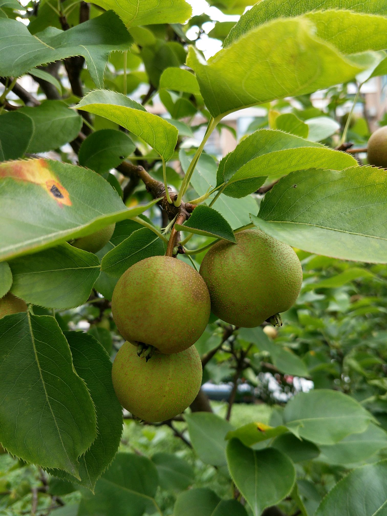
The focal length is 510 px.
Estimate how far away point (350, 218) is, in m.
0.27
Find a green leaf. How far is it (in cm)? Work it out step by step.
Position in the image: (270, 67)
Opposite edges: (197, 80), (365, 66)
Apparent span = sqrt((365 - 197)^2 + (80 - 66)^2) = 169 px
True span: about 7.6 cm
Distance = focal length * true span / apparent span = 510 * 7.6 / 169 = 22.9 cm
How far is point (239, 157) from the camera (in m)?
0.29
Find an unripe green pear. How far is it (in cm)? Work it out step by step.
Position in the image: (250, 278)
Opposite edges: (208, 288), (300, 267)
Apparent span = sqrt((300 - 208)^2 + (288 - 267)^2) = 94 px
True span: about 5.3 cm
Distance = focal length * true span / apparent span = 510 * 5.3 / 94 = 28.8 cm
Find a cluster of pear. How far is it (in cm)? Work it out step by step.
Position in the image: (184, 316)
Opposite edges: (114, 384), (280, 242)
Apparent span = sqrt((280 - 114)^2 + (384 - 242)^2) = 218 px
True span: about 12.1 cm
Distance = focal length * true span / apparent span = 510 * 12.1 / 218 = 28.3 cm
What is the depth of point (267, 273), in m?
0.28
